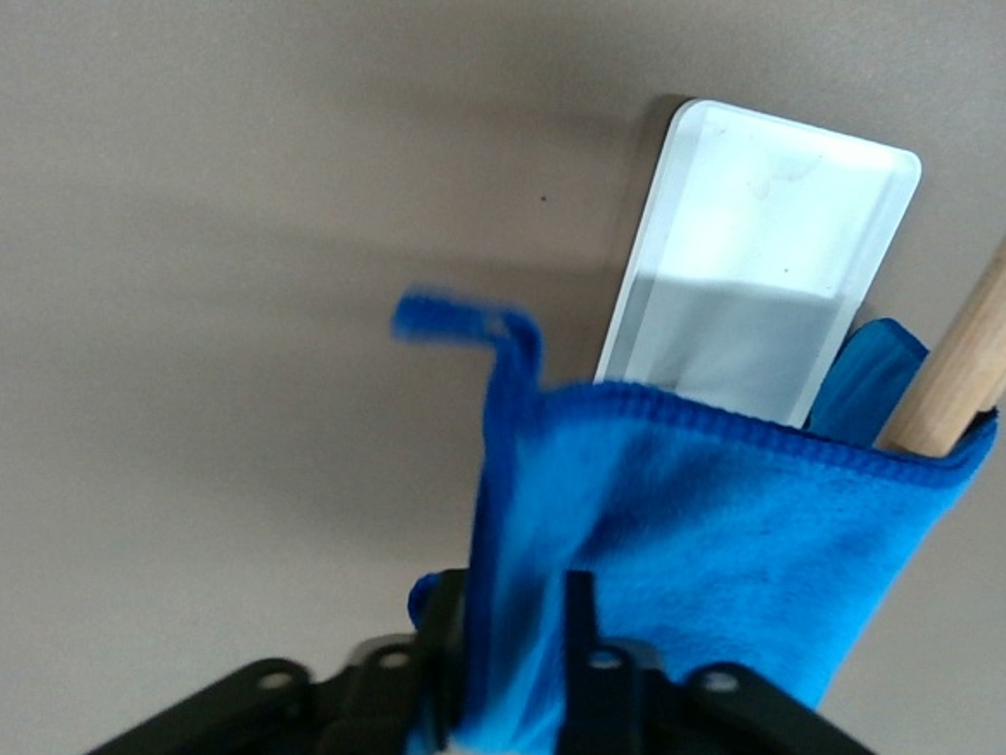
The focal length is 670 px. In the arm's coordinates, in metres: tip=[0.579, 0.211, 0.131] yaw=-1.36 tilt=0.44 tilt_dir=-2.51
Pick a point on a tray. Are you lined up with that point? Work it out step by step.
Tray: at (763, 258)
Going straight down, the gripper lands at: (516, 637)
Gap right in the picture ≈ 0.124 m
Gap up in the picture ≈ 0.045 m
Picture right, in the arm's axes = (cos(yaw), sin(yaw)) = (cos(-1.36), sin(-1.36)) = (0.209, -0.978)
Picture up, in the arm's axes = (-sin(yaw), cos(yaw)) = (0.978, 0.209)
Move = gap right × picture right + gap up × picture up = 0.124 × (0.209, -0.978) + 0.045 × (0.978, 0.209) = (0.070, -0.112) m
Target = tip + move = (0.579, 0.211) + (0.070, -0.112) = (0.649, 0.099) m
Distance to move = √(0.070² + (-0.112)²) = 0.132 m
Lined up (within 0.02 m)? 0.132 ≥ 0.02, so no
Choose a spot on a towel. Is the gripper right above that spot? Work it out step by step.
Towel: at (726, 517)
Going straight down, the gripper lands at: (516, 637)
Gap right in the picture ≈ 0.051 m
Gap up in the picture ≈ 0.029 m
Picture right, in the arm's axes = (cos(yaw), sin(yaw)) = (cos(-1.36), sin(-1.36)) = (0.209, -0.978)
Picture up, in the arm's axes = (-sin(yaw), cos(yaw)) = (0.978, 0.209)
Move = gap right × picture right + gap up × picture up = 0.051 × (0.209, -0.978) + 0.029 × (0.978, 0.209) = (0.039, -0.044) m
Target = tip + move = (0.579, 0.211) + (0.039, -0.044) = (0.618, 0.167) m
Distance to move = √(0.039² + (-0.044)²) = 0.059 m
Lined up (within 0.02 m)? 0.059 ≥ 0.02, so no
